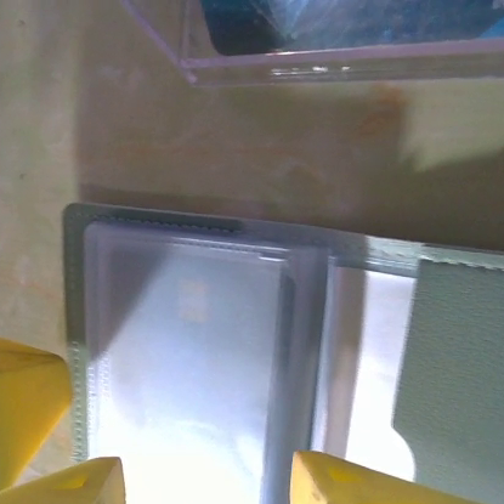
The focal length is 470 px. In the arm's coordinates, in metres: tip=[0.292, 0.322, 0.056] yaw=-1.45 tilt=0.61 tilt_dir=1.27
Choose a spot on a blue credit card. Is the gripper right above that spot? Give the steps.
Blue credit card: at (354, 24)
Going straight down, the gripper lands at: (275, 415)
Error right in the picture: about 0.017 m
Error up in the picture: about 0.088 m
Picture right, in the arm's axes = (cos(yaw), sin(yaw)) = (cos(-1.45), sin(-1.45)) = (0.121, -0.993)
Picture up, in the arm's axes = (-sin(yaw), cos(yaw)) = (0.993, 0.121)
Move = error right * picture right + error up * picture up = 0.017 * (0.121, -0.993) + 0.088 * (0.993, 0.121) = (0.089, -0.006) m
New position = tip + move = (0.292, 0.322) + (0.089, -0.006) = (0.381, 0.316) m
Length of the move = sqrt(0.089^2 + (-0.006)^2) = 0.089 m
Lined up (within 0.02 m)? 0.089 >= 0.02, so no
